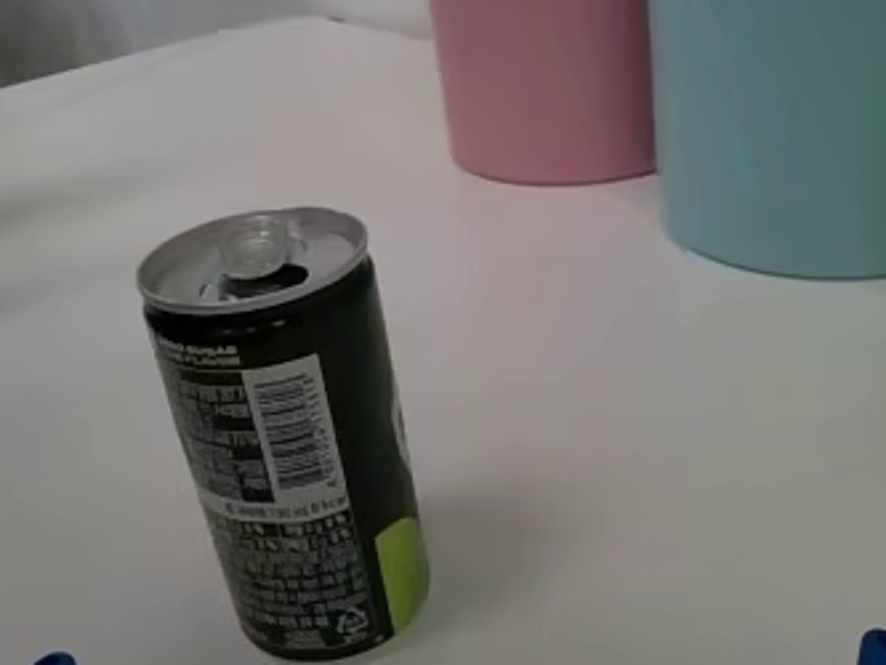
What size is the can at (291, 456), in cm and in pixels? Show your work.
True size ≈ 11.0 cm
Edges: (244, 217), (332, 658)
Apparent size = √((332 − 244)² + (658 − 217)²) = 450 px
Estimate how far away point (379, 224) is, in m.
0.52
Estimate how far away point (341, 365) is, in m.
0.23
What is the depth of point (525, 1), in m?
0.49
